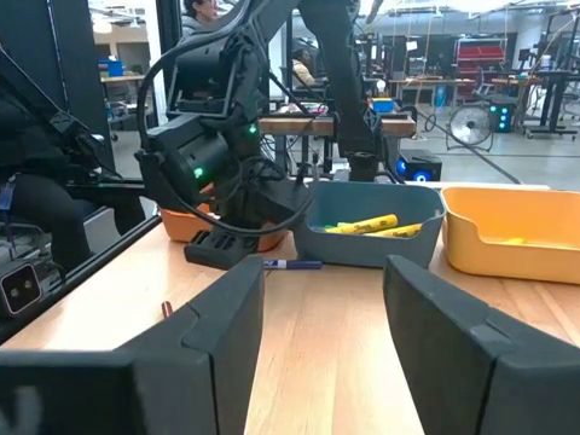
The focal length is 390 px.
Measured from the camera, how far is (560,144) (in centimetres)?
390.3

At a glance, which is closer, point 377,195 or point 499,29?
point 377,195

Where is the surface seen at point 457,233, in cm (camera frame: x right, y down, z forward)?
(21.2, 2.1, 49.6)

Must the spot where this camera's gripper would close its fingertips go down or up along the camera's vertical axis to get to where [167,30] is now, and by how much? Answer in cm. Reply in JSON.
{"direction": "up", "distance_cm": 35.8}

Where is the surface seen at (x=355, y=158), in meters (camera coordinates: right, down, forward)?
(0.122, -0.108, 0.729)

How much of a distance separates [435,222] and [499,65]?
4.012 metres

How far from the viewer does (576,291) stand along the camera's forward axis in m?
0.466

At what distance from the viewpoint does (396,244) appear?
497 mm

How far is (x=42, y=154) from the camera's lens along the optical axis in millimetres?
1132

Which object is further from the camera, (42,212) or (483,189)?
(42,212)

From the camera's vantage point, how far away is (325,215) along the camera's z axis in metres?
0.638

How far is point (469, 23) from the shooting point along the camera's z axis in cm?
362.9

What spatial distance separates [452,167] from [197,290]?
3.199 m

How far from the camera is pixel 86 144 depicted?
0.996 metres

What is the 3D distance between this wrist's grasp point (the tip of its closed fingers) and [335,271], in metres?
0.415

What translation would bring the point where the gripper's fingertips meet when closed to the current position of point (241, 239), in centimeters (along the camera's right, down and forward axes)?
(-6.2, 0.5, 30.5)

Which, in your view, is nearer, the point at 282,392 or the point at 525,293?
the point at 282,392

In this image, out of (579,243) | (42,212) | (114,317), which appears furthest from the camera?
(42,212)

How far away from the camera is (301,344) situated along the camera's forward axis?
15.18 inches

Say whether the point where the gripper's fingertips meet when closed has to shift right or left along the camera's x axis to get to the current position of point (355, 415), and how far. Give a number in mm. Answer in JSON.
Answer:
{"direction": "right", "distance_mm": 42}

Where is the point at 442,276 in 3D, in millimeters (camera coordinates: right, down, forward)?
(198, 76, 507)

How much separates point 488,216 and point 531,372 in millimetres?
601

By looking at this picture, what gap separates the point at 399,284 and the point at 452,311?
0.021 m

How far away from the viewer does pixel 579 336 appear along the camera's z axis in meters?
0.390

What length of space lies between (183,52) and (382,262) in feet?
1.114

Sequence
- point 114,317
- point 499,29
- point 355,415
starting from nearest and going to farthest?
1. point 355,415
2. point 114,317
3. point 499,29
